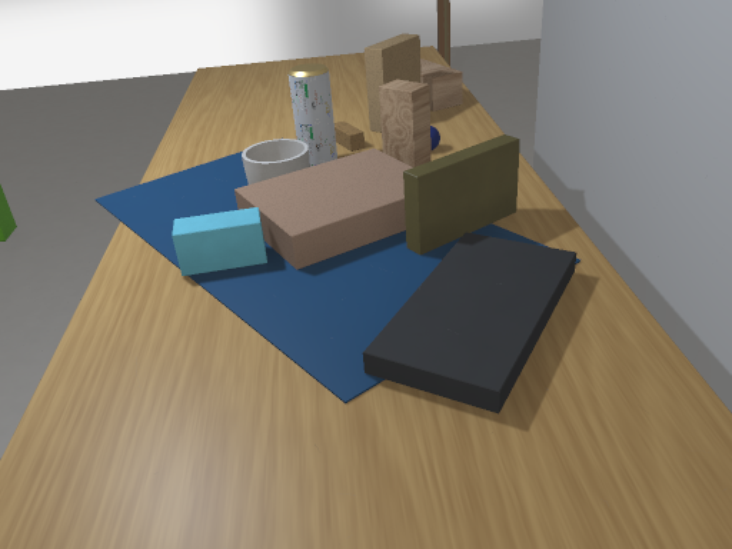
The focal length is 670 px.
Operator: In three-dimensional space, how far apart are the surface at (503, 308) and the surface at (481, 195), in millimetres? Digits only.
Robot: 189
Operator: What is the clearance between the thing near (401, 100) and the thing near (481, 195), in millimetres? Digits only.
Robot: 125
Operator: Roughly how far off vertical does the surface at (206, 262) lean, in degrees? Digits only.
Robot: 0
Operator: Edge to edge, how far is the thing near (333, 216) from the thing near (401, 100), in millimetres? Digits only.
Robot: 10
